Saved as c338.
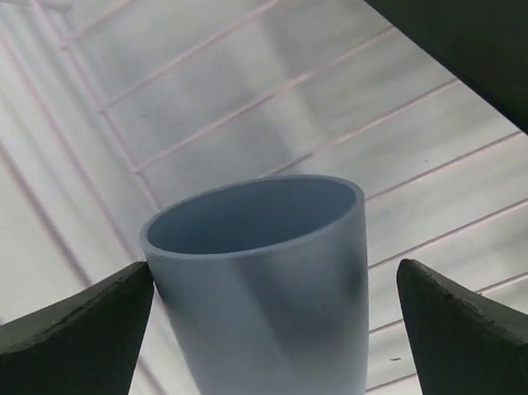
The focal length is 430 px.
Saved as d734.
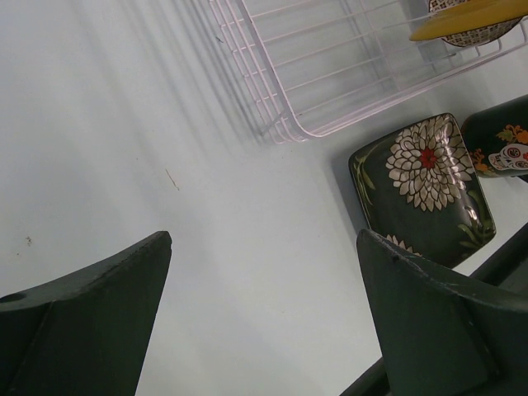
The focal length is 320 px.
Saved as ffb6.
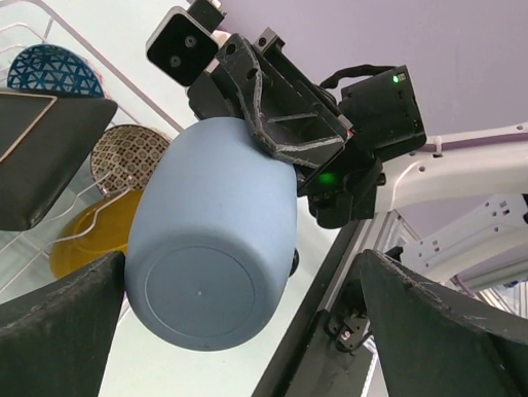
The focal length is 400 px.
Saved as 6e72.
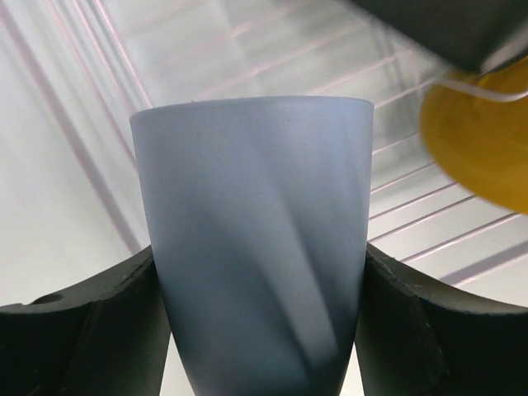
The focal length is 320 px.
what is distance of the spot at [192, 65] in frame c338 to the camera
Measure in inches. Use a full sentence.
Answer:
The spot at [192, 65] in frame c338 appears at a camera distance of 7.7 inches.
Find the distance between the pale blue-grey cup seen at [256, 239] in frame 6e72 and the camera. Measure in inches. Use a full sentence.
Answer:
The range from the camera to the pale blue-grey cup seen at [256, 239] in frame 6e72 is 3.2 inches.
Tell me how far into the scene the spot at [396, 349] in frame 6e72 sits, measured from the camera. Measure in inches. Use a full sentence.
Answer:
The camera sees the spot at [396, 349] in frame 6e72 at a depth of 3.4 inches.
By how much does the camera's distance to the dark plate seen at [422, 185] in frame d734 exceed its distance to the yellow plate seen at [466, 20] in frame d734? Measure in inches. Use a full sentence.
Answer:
The depth gap between the yellow plate seen at [466, 20] in frame d734 and the farther dark plate seen at [422, 185] in frame d734 is 4.8 inches.
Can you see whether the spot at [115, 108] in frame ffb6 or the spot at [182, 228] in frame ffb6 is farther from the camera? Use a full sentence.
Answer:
Comparing the spot at [182, 228] in frame ffb6 and the spot at [115, 108] in frame ffb6, the more distant object is the spot at [115, 108] in frame ffb6.
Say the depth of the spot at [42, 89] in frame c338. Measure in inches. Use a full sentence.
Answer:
From the lens, the spot at [42, 89] in frame c338 is about 8.3 inches away.
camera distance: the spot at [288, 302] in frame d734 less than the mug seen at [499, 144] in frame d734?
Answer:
Yes
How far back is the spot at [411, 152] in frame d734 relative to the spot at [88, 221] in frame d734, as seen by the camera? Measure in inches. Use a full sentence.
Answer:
The distance from the camera to the spot at [411, 152] in frame d734 exceeds that to the spot at [88, 221] in frame d734 by 5.0 inches.
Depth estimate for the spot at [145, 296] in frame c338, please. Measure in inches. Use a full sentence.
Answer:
The spot at [145, 296] in frame c338 has a depth from the camera of 5.6 inches.
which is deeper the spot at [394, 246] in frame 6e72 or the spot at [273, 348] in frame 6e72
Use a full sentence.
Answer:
Checking the spot at [394, 246] in frame 6e72 against the spot at [273, 348] in frame 6e72, the farther from the camera turns out to be the spot at [394, 246] in frame 6e72.
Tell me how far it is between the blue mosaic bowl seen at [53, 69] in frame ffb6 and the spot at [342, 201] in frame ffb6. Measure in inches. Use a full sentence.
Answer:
The blue mosaic bowl seen at [53, 69] in frame ffb6 and the spot at [342, 201] in frame ffb6 are 13.6 inches apart.
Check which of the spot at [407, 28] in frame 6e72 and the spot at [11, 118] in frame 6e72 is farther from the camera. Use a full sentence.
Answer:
Of the spot at [407, 28] in frame 6e72 and the spot at [11, 118] in frame 6e72, the camera is farther from the spot at [11, 118] in frame 6e72.
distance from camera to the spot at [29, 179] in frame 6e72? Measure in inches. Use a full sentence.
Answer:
From where the picture was taken, the spot at [29, 179] in frame 6e72 is about 10.1 inches away.
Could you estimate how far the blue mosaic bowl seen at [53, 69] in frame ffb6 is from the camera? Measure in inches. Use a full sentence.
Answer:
From where the picture was taken, the blue mosaic bowl seen at [53, 69] in frame ffb6 is about 17.2 inches away.
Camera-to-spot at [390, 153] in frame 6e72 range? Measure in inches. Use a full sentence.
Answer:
The range from the camera to the spot at [390, 153] in frame 6e72 is 10.7 inches.
